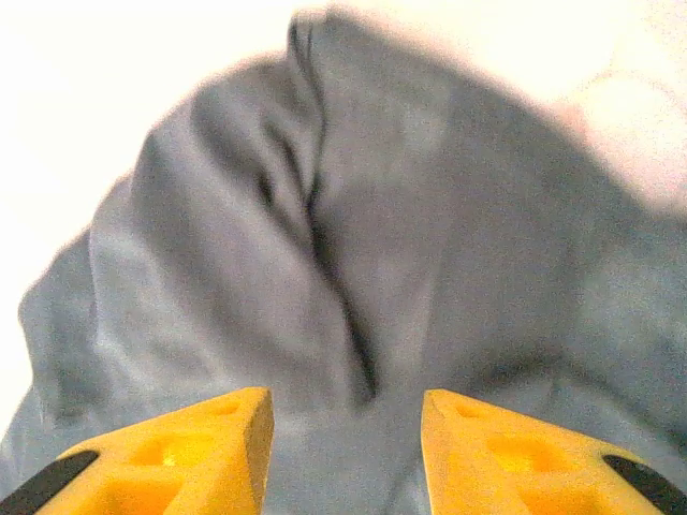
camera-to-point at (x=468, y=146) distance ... 14.2 centimetres
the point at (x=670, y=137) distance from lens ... 12.1 centimetres
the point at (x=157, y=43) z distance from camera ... 18.0 centimetres
